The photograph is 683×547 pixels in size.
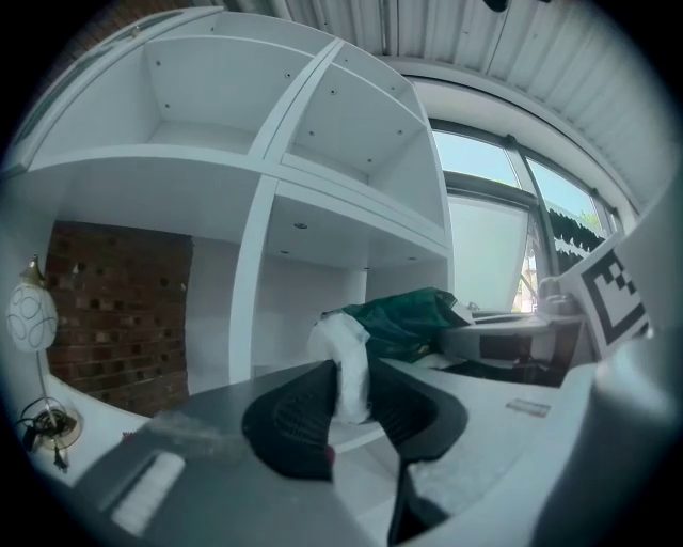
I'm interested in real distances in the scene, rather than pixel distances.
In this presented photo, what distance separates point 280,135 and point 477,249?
1104 mm

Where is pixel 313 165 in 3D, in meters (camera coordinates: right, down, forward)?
(-0.029, -0.102, 0.131)

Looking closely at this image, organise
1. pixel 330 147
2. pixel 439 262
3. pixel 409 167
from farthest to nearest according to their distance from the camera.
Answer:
pixel 330 147 > pixel 409 167 > pixel 439 262

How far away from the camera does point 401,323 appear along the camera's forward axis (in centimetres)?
12.7

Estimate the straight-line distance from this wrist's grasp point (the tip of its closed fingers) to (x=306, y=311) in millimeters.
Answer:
256

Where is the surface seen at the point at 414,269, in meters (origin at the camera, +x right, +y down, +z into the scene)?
(0.130, -0.011, 0.287)

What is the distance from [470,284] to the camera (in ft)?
2.627

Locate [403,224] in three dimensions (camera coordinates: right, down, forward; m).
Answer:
(0.070, -0.060, 0.179)

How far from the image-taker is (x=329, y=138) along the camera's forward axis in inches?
13.57

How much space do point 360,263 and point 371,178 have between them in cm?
31.4

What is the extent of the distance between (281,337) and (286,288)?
10.4 cm

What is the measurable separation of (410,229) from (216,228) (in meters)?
0.294

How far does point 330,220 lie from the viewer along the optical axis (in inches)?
5.91

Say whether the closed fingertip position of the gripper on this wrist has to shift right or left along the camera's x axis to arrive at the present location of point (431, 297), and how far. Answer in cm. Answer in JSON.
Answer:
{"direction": "right", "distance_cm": 6.9}

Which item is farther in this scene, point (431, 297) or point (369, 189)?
point (369, 189)

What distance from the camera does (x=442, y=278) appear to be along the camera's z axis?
0.235 metres

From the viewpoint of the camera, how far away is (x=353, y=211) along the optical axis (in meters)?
0.145

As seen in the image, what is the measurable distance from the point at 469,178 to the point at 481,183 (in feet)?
0.295

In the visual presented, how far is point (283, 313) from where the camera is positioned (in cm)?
32.3

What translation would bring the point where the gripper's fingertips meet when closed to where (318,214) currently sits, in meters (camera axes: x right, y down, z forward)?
(-0.032, -0.109, 0.030)

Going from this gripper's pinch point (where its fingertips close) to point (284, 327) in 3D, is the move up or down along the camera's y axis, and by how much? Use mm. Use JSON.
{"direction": "down", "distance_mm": 57}

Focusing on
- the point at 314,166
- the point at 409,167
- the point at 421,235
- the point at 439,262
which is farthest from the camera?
the point at 409,167

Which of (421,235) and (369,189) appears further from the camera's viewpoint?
(421,235)

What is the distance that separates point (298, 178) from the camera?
12.2 centimetres

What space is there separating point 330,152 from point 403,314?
0.473 metres

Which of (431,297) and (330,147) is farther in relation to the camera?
(330,147)

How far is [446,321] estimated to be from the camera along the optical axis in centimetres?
13.3
